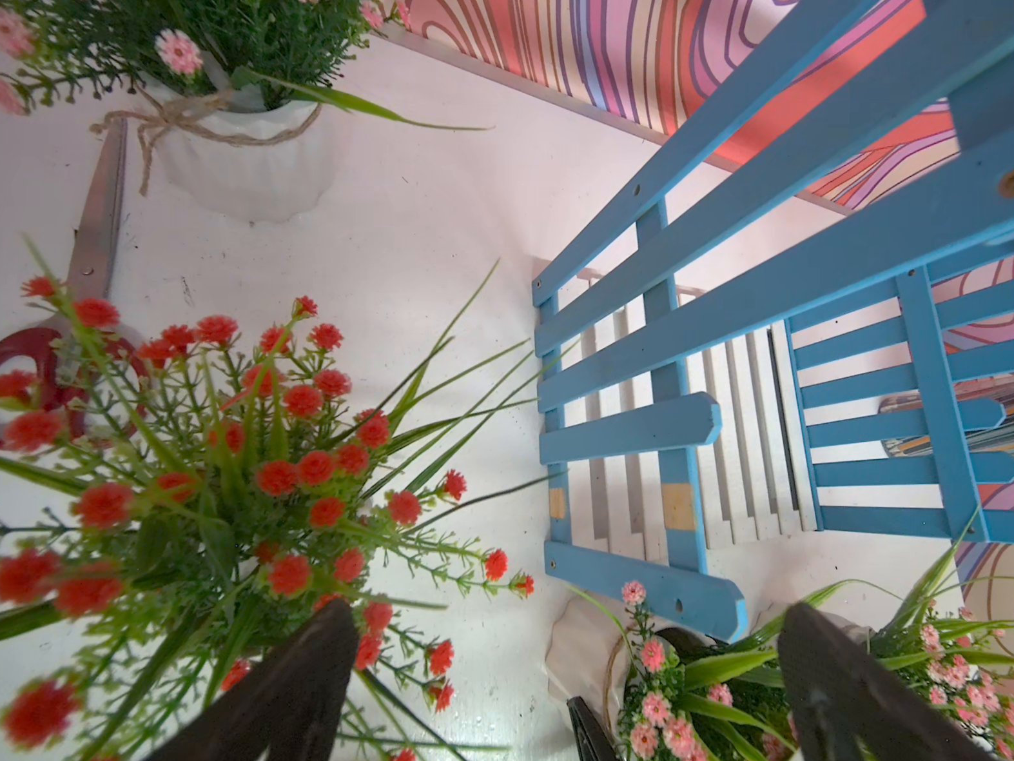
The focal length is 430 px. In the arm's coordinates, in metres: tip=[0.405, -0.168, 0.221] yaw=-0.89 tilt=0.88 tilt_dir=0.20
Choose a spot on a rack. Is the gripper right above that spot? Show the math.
Rack: at (630, 428)
Going straight down, the gripper lands at: (402, 554)
Gap right in the picture ≈ 0.087 m
Gap up in the picture ≈ 0.061 m
Picture right, in the arm's axes = (cos(yaw), sin(yaw)) = (cos(-0.89), sin(-0.89)) = (0.629, -0.777)
Picture up, in the arm's axes = (-sin(yaw), cos(yaw)) = (0.777, 0.629)
Move = gap right × picture right + gap up × picture up = 0.087 × (0.629, -0.777) + 0.061 × (0.777, 0.629) = (0.102, -0.029) m
Target = tip + move = (0.405, -0.168) + (0.102, -0.029) = (0.507, -0.197) m
Distance to move = √(0.102² + (-0.029)²) = 0.106 m
Lined up (within 0.02 m)? 0.106 ≥ 0.02, so no
